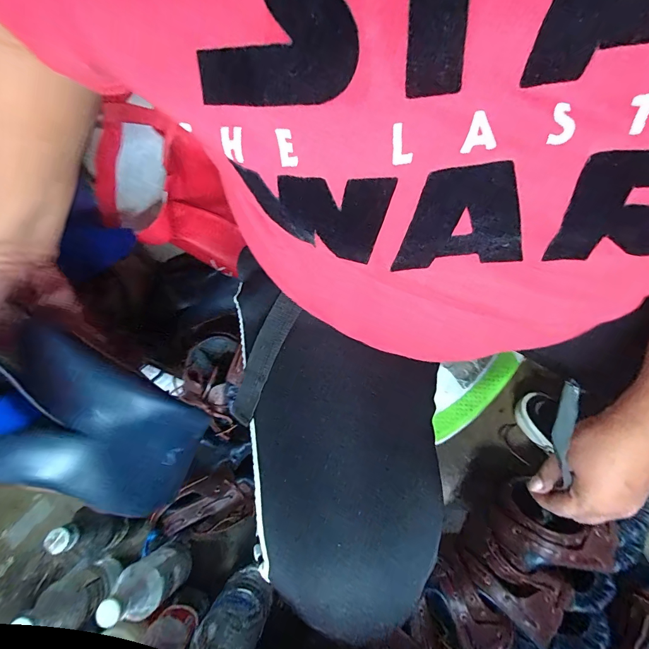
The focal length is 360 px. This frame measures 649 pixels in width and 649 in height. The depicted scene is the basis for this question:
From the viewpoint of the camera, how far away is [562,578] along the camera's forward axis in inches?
20.50

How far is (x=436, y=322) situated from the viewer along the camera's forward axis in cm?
22.4

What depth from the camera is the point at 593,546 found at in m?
0.503

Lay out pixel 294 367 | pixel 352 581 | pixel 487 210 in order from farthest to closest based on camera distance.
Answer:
pixel 294 367 > pixel 352 581 > pixel 487 210

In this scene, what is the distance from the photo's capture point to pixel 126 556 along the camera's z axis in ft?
2.091

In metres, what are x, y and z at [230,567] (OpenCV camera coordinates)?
(-0.162, 0.418, 0.625)

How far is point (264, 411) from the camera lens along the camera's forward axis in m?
0.282

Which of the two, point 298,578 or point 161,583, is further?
point 161,583

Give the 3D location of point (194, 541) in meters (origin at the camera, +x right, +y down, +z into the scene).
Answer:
(-0.221, 0.371, 0.618)

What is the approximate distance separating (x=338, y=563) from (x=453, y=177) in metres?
0.233

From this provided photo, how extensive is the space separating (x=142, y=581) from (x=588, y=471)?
55.0cm

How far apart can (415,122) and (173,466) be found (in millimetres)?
328

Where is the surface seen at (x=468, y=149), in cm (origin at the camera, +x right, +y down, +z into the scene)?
(5.0, -6.0, 12.5)

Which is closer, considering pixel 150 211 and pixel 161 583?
pixel 161 583

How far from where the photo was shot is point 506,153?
0.125 metres

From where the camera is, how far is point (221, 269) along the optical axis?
0.606 meters

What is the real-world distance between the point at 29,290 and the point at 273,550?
0.290 metres

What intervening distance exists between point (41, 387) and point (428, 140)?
274 millimetres

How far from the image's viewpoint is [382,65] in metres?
0.118

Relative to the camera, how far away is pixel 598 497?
312mm

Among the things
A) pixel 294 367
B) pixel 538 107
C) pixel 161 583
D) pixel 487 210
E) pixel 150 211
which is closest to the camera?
pixel 538 107

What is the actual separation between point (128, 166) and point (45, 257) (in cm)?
31.5

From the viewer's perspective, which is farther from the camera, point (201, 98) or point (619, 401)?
point (619, 401)
